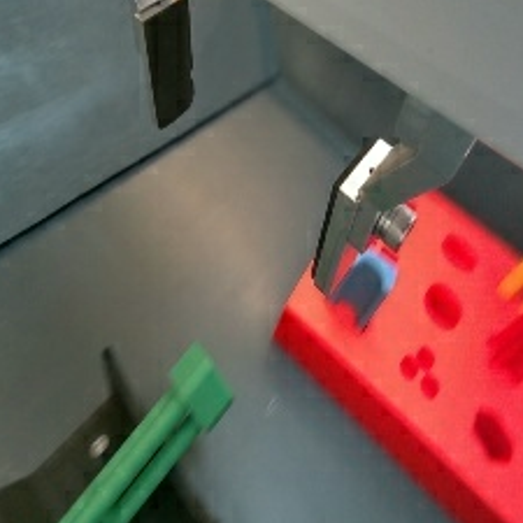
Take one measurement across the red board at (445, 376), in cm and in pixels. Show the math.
True size ≈ 19.3 cm
Edges: (381, 441), (518, 304)
Size in the image = √((518 − 381)² + (441 − 304)²) = 194 px
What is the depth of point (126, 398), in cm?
26.3
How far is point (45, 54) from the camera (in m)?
0.384
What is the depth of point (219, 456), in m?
0.312
